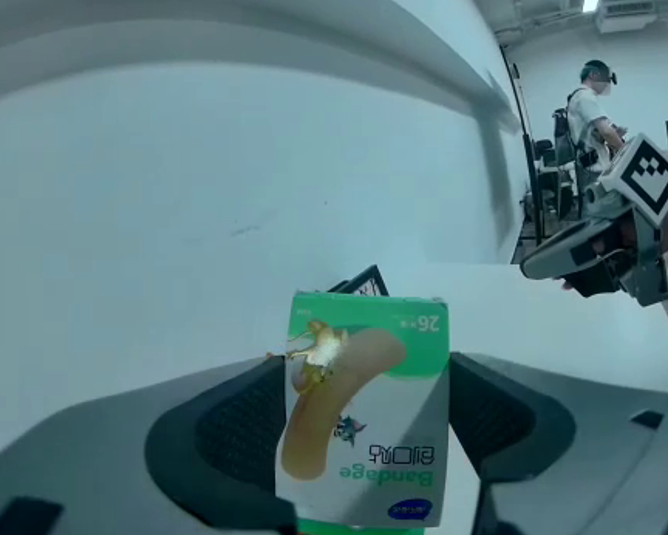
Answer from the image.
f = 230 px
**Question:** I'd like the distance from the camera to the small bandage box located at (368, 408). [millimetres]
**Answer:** In camera coordinates, the small bandage box located at (368, 408) has a depth of 82 millimetres.

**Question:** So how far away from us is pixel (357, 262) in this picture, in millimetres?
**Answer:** The camera sees pixel (357, 262) at a depth of 588 millimetres.

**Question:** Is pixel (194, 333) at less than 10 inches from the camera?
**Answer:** No.

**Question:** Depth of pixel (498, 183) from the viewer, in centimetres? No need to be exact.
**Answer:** Pixel (498, 183) appears at a camera distance of 167 centimetres.

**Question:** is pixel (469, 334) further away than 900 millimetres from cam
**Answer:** No.

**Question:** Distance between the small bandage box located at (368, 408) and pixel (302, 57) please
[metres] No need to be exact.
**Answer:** Straight-line distance, the small bandage box located at (368, 408) to pixel (302, 57): 0.66 metres.

